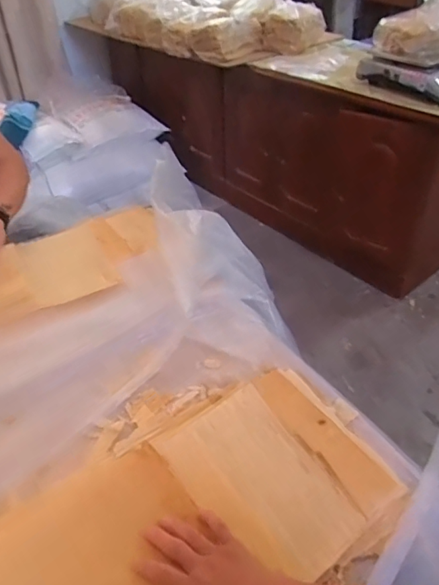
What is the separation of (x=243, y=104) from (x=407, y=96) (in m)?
0.709

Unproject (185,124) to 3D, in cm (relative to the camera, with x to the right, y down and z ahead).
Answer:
(-16.7, -82.1, 226.8)

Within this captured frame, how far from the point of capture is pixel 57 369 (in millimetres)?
882

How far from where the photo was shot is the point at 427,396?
1404mm

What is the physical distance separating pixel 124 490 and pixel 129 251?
1.825ft

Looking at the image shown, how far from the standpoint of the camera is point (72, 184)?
6.650 feet

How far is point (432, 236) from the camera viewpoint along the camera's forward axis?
1710 millimetres

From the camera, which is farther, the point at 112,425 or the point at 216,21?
the point at 216,21

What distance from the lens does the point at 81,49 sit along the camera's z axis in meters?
2.228

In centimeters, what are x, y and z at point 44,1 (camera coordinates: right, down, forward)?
(-78.2, -130.3, 206.6)

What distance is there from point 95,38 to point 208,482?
2277mm

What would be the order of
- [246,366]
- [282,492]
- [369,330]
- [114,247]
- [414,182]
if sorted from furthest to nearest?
1. [369,330]
2. [414,182]
3. [114,247]
4. [246,366]
5. [282,492]

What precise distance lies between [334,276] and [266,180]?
20.23 inches

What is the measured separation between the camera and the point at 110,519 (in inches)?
25.77

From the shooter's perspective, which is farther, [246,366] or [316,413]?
[246,366]

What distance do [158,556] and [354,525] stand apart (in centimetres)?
25.0

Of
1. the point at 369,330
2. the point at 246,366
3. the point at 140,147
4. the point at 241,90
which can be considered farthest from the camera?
the point at 140,147

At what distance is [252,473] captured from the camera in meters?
0.688

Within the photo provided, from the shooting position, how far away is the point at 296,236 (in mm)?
2038

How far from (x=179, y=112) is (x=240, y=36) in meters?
0.621

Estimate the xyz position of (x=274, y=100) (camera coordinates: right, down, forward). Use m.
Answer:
(0.205, -0.716, 1.710)

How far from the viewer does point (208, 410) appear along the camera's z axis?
749 millimetres

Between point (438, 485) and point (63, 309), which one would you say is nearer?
point (438, 485)
